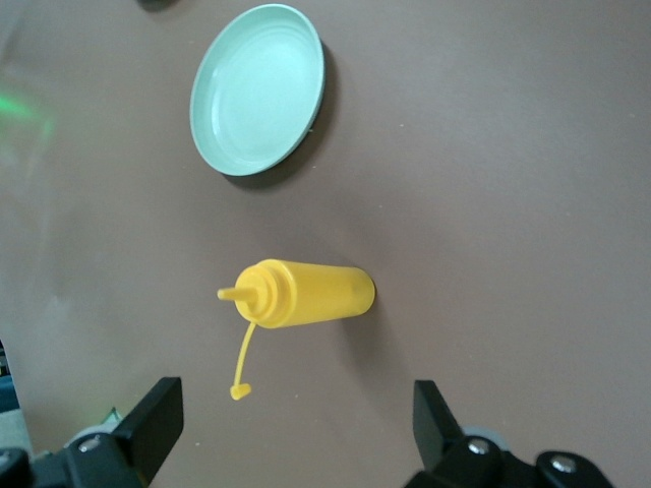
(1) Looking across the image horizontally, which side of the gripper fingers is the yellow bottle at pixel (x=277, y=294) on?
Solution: left
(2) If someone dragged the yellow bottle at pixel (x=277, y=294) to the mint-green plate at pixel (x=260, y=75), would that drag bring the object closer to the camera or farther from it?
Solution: farther
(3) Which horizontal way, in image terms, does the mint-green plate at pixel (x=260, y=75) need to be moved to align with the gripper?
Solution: right
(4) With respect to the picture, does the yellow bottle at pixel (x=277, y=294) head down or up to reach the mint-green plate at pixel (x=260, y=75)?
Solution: up
